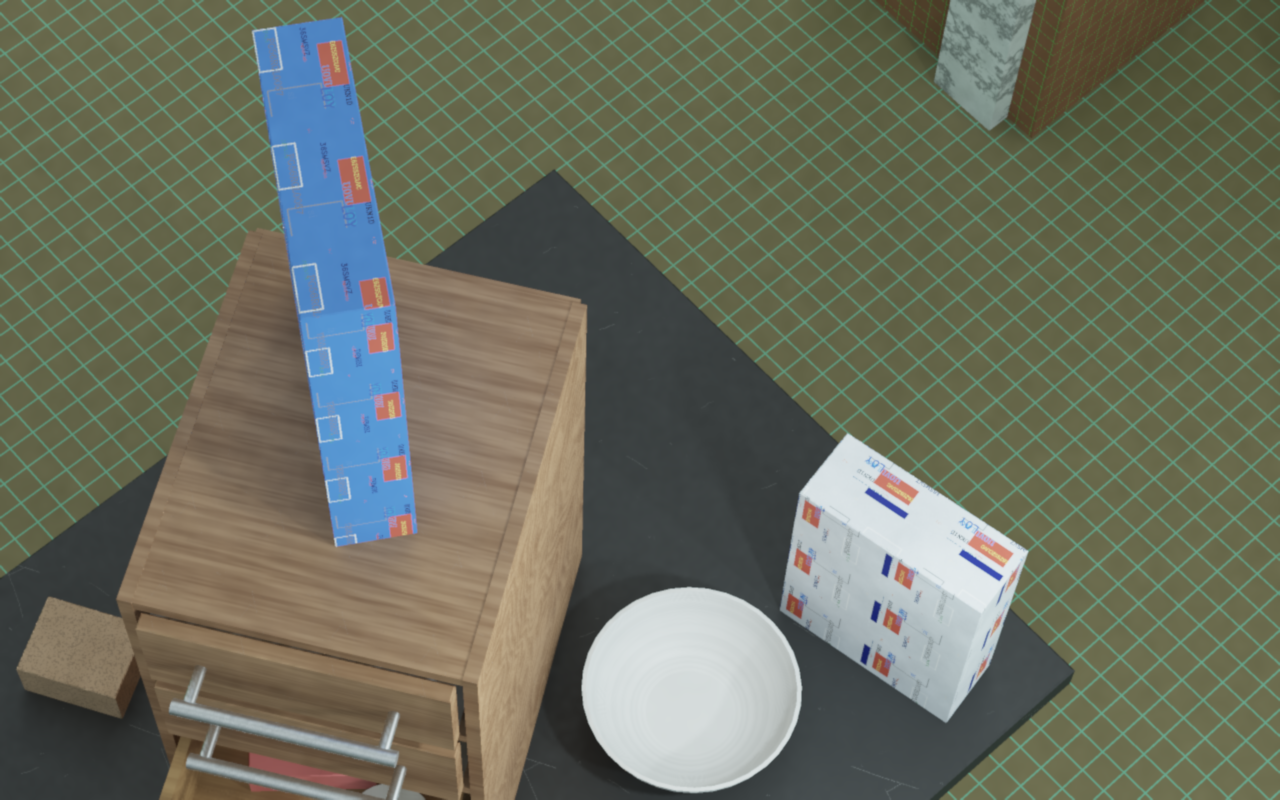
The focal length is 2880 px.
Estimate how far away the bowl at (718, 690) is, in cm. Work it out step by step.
Physical span ≈ 16.6 cm
Edges: (582, 690), (800, 690)
Span in pixels = 800 - 582 = 218 px
Depth = focal length × physical span / span in pixels = 2880 × 16.6 / 218 = 219.3 cm
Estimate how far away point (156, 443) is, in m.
3.275
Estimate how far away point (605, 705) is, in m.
2.209
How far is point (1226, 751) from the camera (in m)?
3.133
